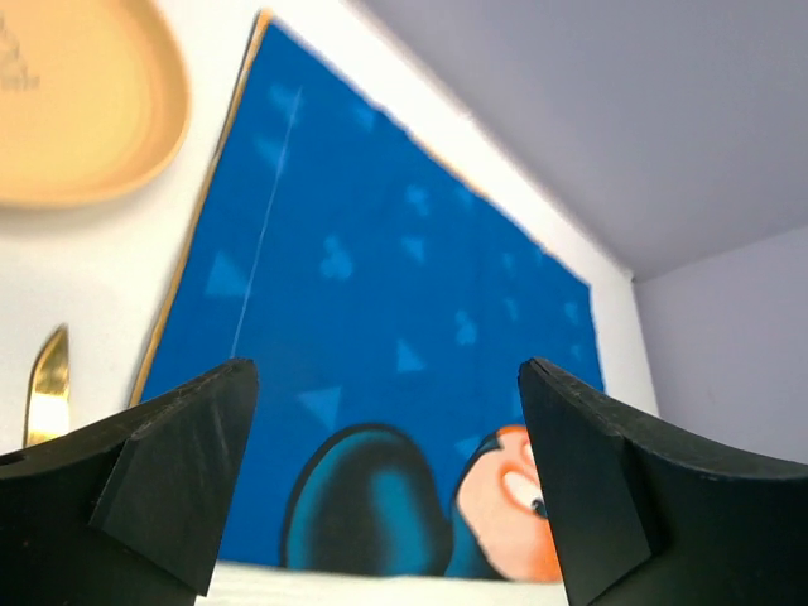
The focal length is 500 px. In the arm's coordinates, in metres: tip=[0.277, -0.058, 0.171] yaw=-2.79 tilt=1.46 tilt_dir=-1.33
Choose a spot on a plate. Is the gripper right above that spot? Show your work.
Plate: at (94, 78)
Going straight down, the gripper lands at: (172, 454)
Gap right in the picture ≈ -0.096 m
Gap up in the picture ≈ 0.195 m
Picture right, in the arm's axes = (cos(yaw), sin(yaw)) = (cos(-2.79), sin(-2.79)) = (-0.939, -0.344)
Picture up, in the arm's axes = (-sin(yaw), cos(yaw)) = (0.344, -0.939)
Move = gap right × picture right + gap up × picture up = -0.096 × (-0.939, -0.344) + 0.195 × (0.344, -0.939) = (0.157, -0.150) m
Goal = tip + move = (0.277, -0.058) + (0.157, -0.150) = (0.434, -0.208) m
Distance to move = √(0.157² + (-0.150)²) = 0.217 m
Lined up (within 0.02 m)? 0.217 ≥ 0.02, so no
